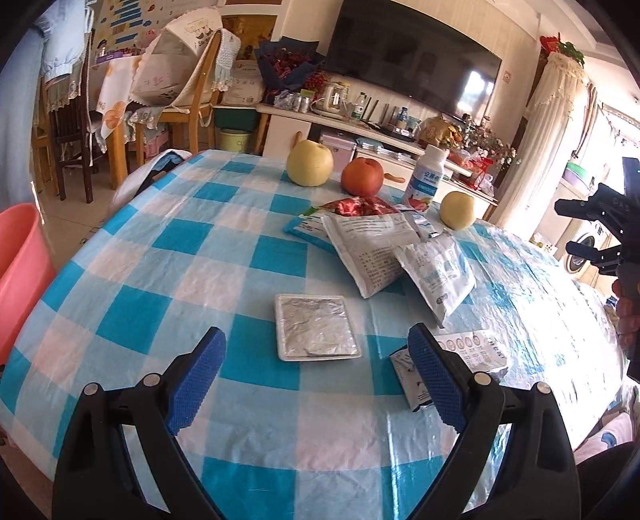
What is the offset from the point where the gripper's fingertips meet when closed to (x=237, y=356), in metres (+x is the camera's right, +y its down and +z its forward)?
(-0.056, 0.033, 0.029)

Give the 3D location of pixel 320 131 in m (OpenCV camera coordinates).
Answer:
(0.025, -0.806, 1.380)

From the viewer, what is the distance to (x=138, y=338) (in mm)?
142

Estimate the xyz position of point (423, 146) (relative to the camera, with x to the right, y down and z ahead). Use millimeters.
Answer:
(744, -797, 1449)

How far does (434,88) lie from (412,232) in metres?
1.653

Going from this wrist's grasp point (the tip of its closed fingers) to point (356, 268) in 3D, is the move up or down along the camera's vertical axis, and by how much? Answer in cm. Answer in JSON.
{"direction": "up", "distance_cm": 2.7}

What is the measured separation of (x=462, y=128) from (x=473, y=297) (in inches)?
68.69

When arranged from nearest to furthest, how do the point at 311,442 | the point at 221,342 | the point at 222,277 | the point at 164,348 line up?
1. the point at 221,342
2. the point at 311,442
3. the point at 164,348
4. the point at 222,277

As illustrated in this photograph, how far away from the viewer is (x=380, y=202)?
0.380m

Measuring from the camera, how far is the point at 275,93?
3.986 ft

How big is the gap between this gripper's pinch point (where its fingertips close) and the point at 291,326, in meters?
0.056

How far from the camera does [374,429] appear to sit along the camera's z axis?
13.8 centimetres

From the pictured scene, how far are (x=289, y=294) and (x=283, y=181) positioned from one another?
9.99 inches

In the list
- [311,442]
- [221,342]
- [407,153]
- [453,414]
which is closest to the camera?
[453,414]

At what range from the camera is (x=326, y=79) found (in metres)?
1.290

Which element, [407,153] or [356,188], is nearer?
[356,188]

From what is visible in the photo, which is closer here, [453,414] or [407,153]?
[453,414]

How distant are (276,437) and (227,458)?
0.115 feet

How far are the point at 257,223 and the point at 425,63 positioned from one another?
1.742 m

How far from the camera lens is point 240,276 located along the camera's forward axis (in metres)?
0.219

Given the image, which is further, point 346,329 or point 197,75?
point 197,75

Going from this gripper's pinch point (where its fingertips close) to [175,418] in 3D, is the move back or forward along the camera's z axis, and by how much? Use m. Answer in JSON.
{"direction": "back", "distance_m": 0.074}

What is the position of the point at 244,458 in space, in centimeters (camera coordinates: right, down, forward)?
(-4.3, 11.7, 10.6)

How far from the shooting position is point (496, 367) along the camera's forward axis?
163mm

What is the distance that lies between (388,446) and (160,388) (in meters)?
0.148

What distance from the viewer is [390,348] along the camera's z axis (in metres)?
0.196

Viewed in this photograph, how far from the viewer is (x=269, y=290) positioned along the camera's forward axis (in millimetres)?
215
